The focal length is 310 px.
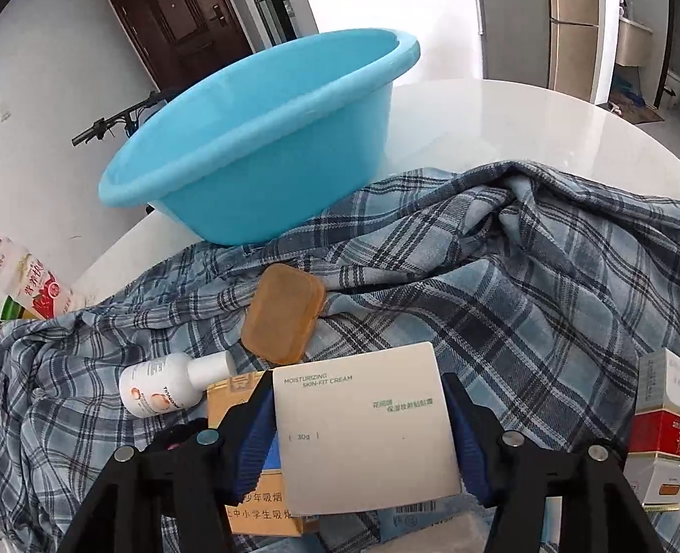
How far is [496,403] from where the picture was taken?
0.142 m

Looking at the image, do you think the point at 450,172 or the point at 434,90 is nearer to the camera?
the point at 450,172

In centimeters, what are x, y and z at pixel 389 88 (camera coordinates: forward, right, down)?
(19.6, 3.4, -14.1)

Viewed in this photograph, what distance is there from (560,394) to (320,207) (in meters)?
0.206

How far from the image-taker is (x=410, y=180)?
0.233 meters

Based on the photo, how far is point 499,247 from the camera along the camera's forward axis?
0.179 m

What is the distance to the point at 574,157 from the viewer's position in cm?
23.1

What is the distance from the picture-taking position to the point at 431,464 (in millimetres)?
80

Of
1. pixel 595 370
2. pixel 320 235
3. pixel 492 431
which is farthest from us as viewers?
pixel 320 235

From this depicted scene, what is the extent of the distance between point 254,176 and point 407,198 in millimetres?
109

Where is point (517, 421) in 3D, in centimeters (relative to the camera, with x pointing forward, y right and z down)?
(13.2, 9.6, 7.8)

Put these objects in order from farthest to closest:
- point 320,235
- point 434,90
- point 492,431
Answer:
point 434,90
point 320,235
point 492,431

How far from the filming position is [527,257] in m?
0.159

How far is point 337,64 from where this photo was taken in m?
0.291

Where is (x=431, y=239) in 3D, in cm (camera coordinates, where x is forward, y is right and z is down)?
(17.0, 5.2, -2.2)

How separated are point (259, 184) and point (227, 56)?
399.4 centimetres

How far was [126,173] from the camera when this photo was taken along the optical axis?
8.68 inches

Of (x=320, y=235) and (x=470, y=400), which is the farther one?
(x=320, y=235)

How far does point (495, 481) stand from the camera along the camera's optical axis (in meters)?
0.056

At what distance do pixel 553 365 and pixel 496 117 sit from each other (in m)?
0.292

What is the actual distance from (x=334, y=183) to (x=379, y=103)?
0.068 meters

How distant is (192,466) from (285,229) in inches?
7.48

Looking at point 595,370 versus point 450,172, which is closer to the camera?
point 595,370
